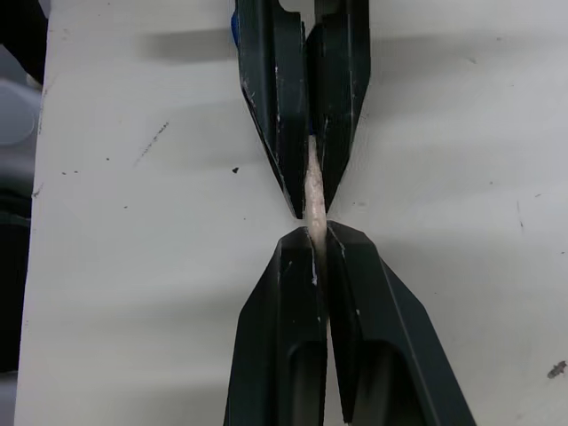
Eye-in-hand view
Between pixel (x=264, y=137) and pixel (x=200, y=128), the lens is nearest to pixel (x=264, y=137).
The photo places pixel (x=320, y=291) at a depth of 7 centimeters.
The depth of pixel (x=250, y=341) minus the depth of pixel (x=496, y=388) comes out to -4 centimeters.
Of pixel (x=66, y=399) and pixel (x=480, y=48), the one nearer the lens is pixel (x=66, y=399).
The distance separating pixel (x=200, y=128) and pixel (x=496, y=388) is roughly 13 centimeters.
